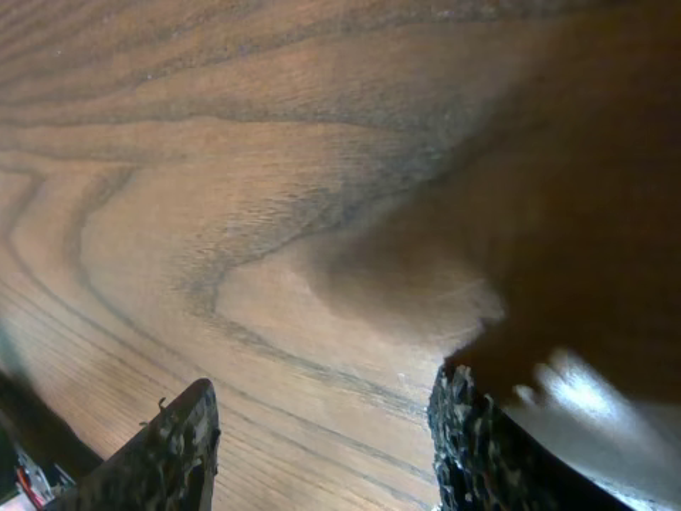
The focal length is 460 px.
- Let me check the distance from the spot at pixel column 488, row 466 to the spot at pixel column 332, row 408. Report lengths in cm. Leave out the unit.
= 6.2
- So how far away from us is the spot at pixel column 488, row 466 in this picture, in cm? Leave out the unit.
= 6.8
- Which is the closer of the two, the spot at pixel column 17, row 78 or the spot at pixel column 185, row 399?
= spot at pixel column 185, row 399
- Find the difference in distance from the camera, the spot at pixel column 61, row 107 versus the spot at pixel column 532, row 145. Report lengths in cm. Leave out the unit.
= 8.5
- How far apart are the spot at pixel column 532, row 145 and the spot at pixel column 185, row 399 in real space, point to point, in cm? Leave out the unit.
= 7.5
